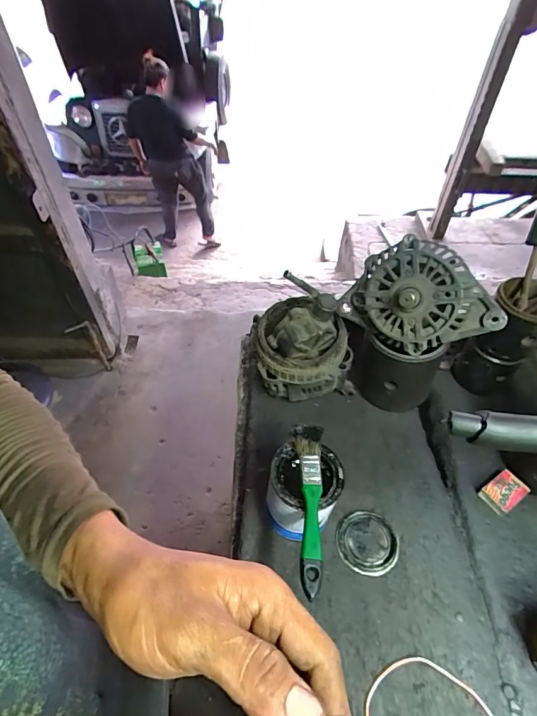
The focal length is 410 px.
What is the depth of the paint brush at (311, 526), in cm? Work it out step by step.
Edges: (309, 426), (307, 597)
True span across the line of sight ≈ 17.9 cm
Span in pixels = √((309 − 307)² + (597 − 426)²) = 171 px
Depth = focal length × true span ÷ span in pixels = 410 × 17.9 ÷ 171 = 42.9 cm
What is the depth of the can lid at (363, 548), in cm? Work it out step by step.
Edges: (367, 510), (368, 577)
True span across the line of sight ≈ 8.2 cm
Span in pixels = √((368 − 367)² + (577 − 510)²) = 67 px
Depth = focal length × true span ÷ span in pixels = 410 × 8.2 ÷ 67 = 50.2 cm
